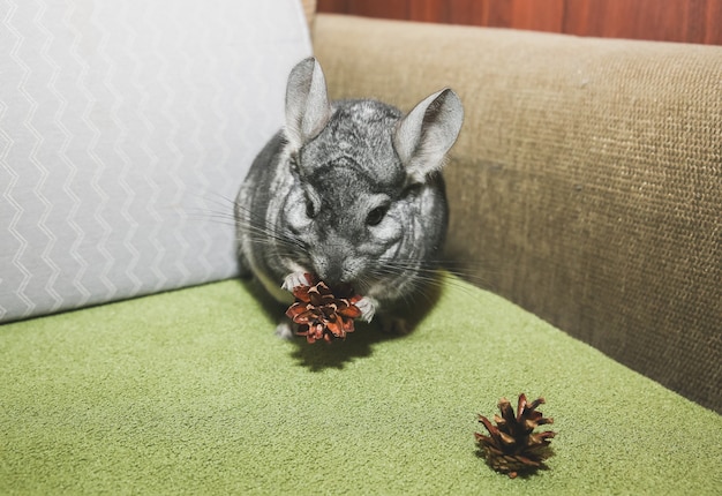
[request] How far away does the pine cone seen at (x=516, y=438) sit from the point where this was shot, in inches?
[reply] approximately 21.4 inches
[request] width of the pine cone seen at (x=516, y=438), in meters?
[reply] approximately 0.041 meters
